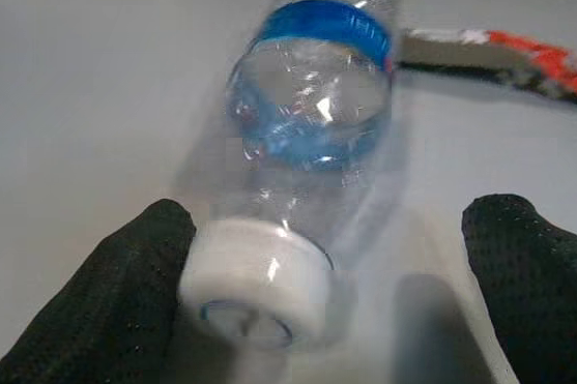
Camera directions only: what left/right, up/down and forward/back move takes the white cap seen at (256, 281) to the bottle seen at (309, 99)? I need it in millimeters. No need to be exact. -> 9mm to the right / 35mm up / 34mm forward
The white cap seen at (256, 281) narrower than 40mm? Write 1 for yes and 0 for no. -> 1
